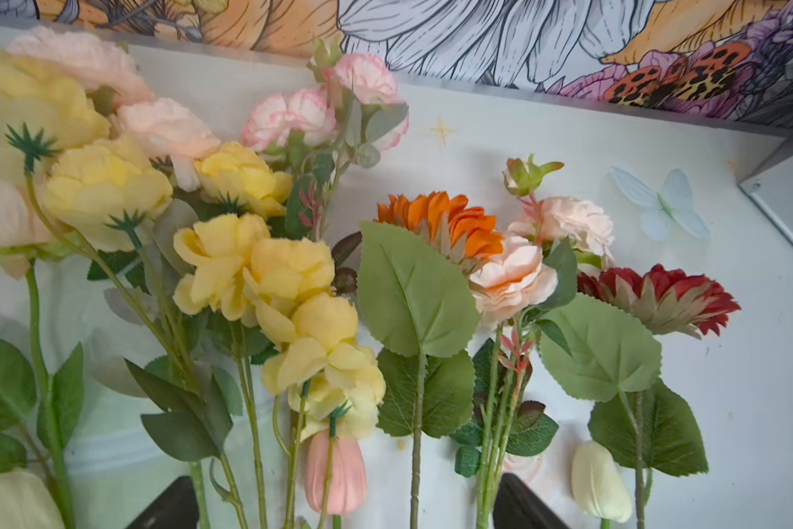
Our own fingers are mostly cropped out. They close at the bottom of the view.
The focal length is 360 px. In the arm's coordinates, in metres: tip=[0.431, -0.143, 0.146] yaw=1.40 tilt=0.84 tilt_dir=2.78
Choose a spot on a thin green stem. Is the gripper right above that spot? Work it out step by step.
Thin green stem: pixel (422, 359)
Where the gripper would land: (308, 463)
Offset right in the picture ≈ 0.068 m
Offset up in the picture ≈ 0.056 m
Picture right, in the arm's axes = (cos(yaw), sin(yaw)) = (cos(1.40), sin(1.40)) = (0.170, 0.985)
Picture up, in the arm's axes = (-sin(yaw), cos(yaw)) = (-0.985, 0.170)
Move = offset right × picture right + offset up × picture up = 0.068 × (0.170, 0.985) + 0.056 × (-0.985, 0.170) = (-0.044, 0.076) m
Target = tip + move = (0.431, -0.143) + (-0.044, 0.076) = (0.387, -0.067) m
Distance to move = √((-0.044)² + 0.076²) = 0.088 m
Lined up (within 0.02 m)? 0.088 ≥ 0.02, so no
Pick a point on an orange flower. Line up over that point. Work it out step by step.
Orange flower: pixel (458, 228)
Where the gripper would land: (308, 463)
Offset right in the picture ≈ 0.081 m
Offset up in the picture ≈ 0.124 m
Picture right, in the arm's axes = (cos(yaw), sin(yaw)) = (cos(1.40), sin(1.40)) = (0.170, 0.985)
Picture up, in the arm's axes = (-sin(yaw), cos(yaw)) = (-0.985, 0.170)
Move = offset right × picture right + offset up × picture up = 0.081 × (0.170, 0.985) + 0.124 × (-0.985, 0.170) = (-0.108, 0.101) m
Target = tip + move = (0.431, -0.143) + (-0.108, 0.101) = (0.323, -0.042) m
Distance to move = √((-0.108)² + 0.101²) = 0.148 m
Lined up before the move (within 0.02 m)? 0.148 ≥ 0.02, so no
